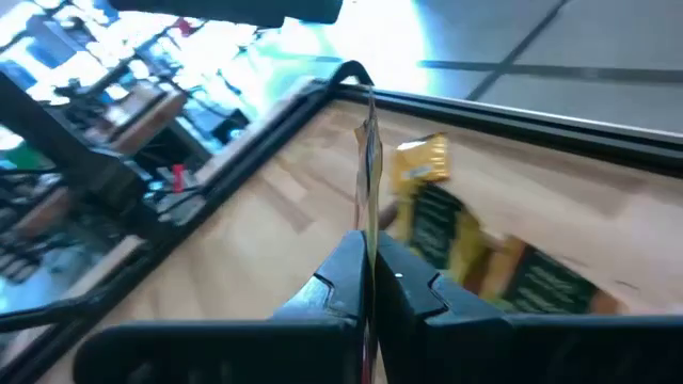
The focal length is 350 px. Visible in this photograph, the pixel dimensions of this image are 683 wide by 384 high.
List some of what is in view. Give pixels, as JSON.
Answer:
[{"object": "sachet", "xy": [368, 160]}]

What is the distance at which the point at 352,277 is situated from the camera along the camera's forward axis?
73 millimetres

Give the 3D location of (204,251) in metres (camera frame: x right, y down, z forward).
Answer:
(-0.195, 0.089, 0.499)

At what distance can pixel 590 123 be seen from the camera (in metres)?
0.287

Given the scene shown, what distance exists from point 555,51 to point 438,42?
84.4 cm

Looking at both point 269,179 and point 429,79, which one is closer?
point 269,179

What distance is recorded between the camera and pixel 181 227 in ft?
1.784

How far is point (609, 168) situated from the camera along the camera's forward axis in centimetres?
26.9

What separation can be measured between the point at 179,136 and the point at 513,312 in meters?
1.618

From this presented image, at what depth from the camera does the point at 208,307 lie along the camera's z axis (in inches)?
16.09

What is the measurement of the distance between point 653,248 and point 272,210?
1.278ft

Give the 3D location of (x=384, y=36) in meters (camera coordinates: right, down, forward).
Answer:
(0.380, -1.285, 2.901)

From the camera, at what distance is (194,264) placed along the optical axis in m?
0.489

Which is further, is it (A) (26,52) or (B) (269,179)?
(A) (26,52)

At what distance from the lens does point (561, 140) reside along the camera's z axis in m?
0.297

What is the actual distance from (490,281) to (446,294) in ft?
0.533

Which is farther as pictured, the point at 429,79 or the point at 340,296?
the point at 429,79

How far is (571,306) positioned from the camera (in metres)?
0.175
